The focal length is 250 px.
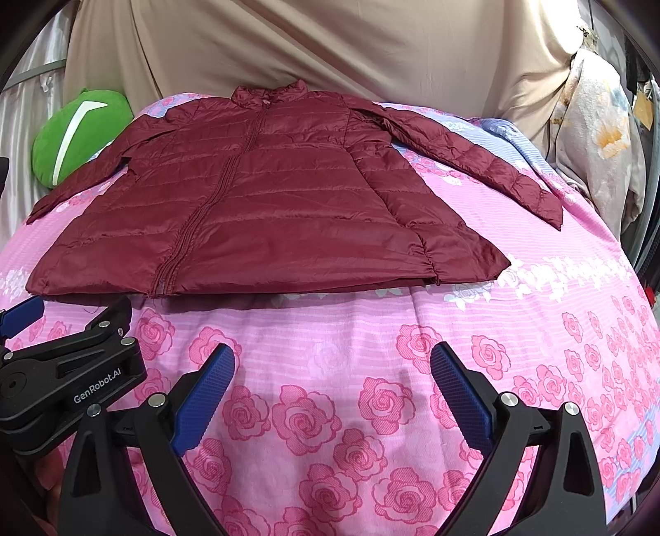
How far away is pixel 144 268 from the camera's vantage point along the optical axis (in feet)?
0.577

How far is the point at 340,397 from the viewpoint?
139 mm

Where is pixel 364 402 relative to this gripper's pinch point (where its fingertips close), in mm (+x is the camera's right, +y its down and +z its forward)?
(19, 39, 8)

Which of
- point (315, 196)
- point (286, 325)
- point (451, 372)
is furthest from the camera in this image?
point (315, 196)

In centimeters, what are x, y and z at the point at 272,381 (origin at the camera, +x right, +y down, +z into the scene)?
(-3.6, 6.5, 14.4)

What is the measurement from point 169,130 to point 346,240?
537mm

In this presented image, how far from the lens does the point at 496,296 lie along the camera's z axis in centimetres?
19.5

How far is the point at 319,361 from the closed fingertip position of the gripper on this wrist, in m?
0.033

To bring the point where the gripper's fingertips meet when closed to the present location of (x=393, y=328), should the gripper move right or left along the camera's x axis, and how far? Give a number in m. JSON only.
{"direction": "right", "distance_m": 0.043}

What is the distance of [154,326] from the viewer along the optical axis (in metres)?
0.161

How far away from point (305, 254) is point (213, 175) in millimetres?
198

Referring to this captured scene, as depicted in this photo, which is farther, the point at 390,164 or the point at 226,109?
the point at 226,109

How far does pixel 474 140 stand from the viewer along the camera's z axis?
0.462 metres

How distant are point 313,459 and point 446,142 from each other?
54.4cm

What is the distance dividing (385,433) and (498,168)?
19.21 inches

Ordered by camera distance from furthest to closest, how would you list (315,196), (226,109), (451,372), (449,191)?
(226,109)
(449,191)
(315,196)
(451,372)

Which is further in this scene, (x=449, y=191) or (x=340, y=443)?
(x=449, y=191)

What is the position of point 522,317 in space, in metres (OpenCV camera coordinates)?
(0.172, 0.037, 0.179)

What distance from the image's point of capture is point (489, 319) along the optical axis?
0.178 metres

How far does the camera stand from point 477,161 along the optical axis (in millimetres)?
394

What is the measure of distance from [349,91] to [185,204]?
1.799 feet

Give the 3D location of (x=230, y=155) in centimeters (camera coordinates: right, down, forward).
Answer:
(-14.5, -17.4, 31.6)

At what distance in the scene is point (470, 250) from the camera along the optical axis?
0.656ft

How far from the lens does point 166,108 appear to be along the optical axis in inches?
19.10

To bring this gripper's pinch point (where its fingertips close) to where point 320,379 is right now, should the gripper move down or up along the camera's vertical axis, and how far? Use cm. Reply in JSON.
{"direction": "down", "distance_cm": 2.7}

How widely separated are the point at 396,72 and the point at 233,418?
756 millimetres
